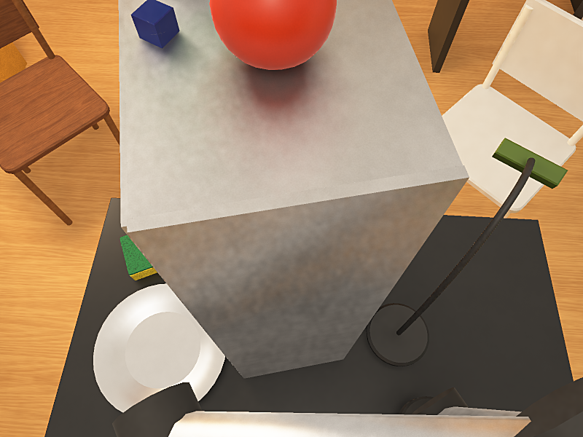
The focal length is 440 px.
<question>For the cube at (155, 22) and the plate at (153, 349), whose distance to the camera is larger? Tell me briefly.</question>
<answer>It would be the plate.</answer>
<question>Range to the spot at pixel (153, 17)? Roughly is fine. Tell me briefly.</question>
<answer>Roughly 29 cm from the viewpoint.</answer>
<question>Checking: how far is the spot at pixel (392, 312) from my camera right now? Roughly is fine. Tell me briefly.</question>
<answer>Looks like 88 cm.</answer>
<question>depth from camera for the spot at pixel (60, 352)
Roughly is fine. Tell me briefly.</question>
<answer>Depth: 171 cm.</answer>
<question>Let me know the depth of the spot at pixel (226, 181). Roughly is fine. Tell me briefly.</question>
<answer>Its depth is about 25 cm.</answer>
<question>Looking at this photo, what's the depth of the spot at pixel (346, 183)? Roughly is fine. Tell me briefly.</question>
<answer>The depth is 25 cm.</answer>
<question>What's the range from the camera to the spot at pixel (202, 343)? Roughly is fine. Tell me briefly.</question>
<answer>Looks like 87 cm.</answer>
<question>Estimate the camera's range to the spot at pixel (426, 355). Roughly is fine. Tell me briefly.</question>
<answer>Maybe 86 cm.</answer>
